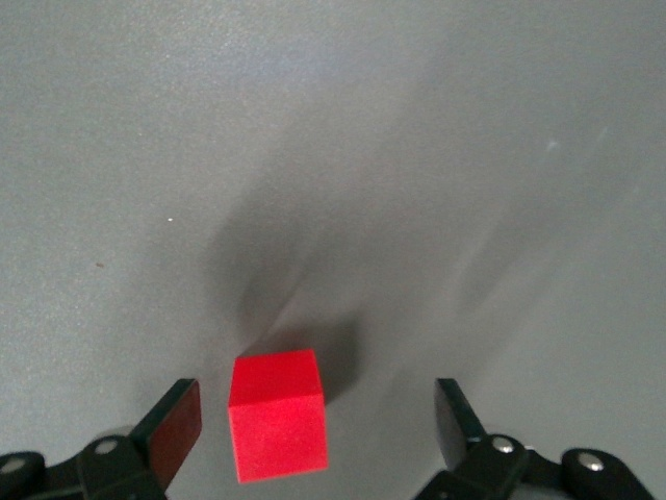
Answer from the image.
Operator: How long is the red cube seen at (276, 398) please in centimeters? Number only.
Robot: 4.7
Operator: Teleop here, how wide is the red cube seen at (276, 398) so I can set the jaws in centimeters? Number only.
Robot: 3.2
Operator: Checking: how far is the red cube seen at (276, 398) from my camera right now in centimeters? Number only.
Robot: 14.0
